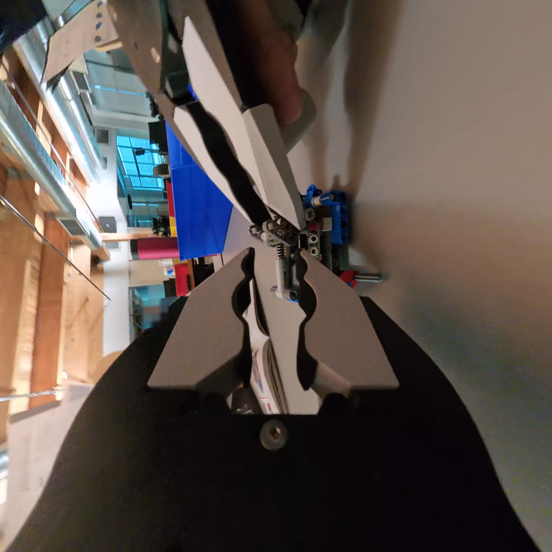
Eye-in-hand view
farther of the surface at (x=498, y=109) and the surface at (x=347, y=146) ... The surface at (x=347, y=146).
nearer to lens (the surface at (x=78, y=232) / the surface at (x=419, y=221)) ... The surface at (x=419, y=221).
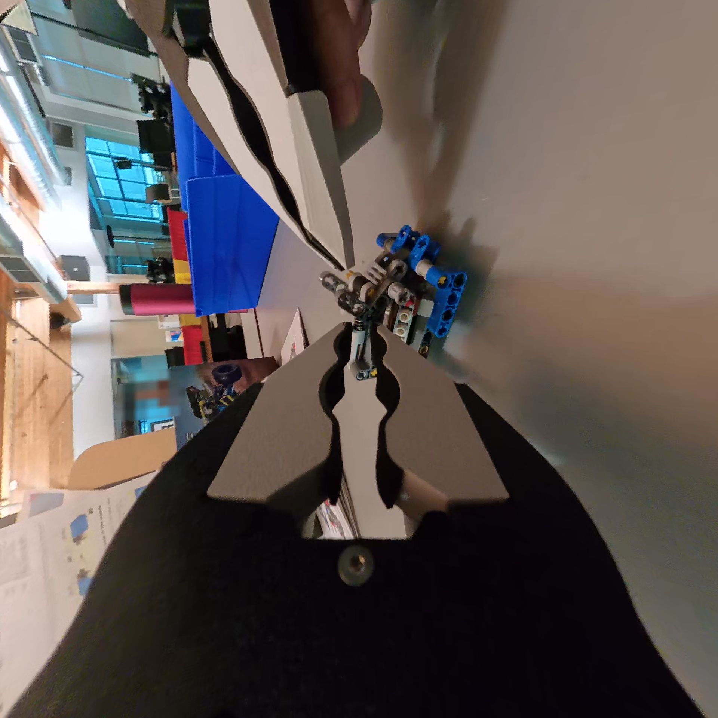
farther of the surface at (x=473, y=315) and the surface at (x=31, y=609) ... The surface at (x=31, y=609).
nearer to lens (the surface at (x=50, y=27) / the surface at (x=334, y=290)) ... The surface at (x=334, y=290).
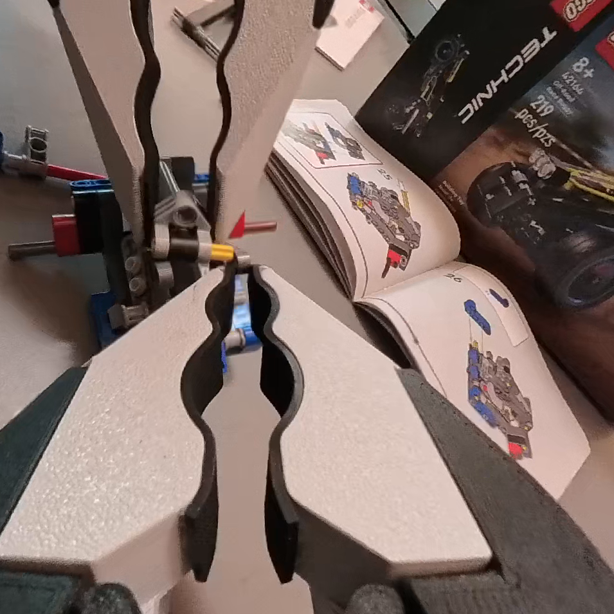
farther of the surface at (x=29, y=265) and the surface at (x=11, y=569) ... The surface at (x=29, y=265).
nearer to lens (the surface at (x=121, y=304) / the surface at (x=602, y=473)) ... The surface at (x=121, y=304).
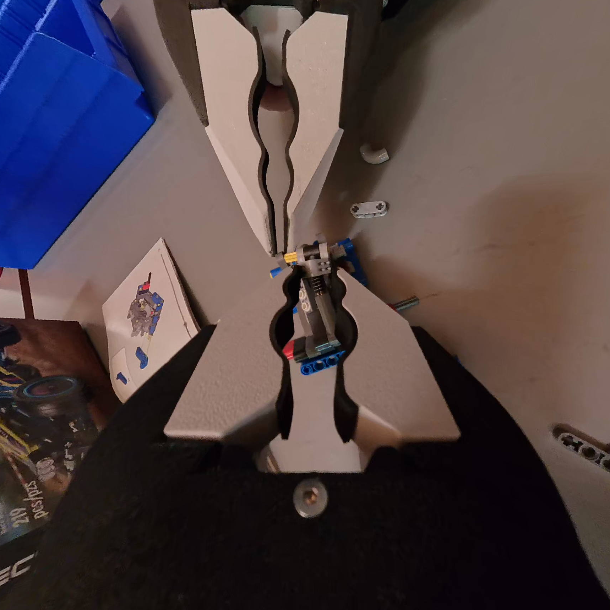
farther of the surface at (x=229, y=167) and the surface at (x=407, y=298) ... The surface at (x=407, y=298).
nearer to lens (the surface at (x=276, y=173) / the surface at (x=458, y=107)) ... The surface at (x=458, y=107).
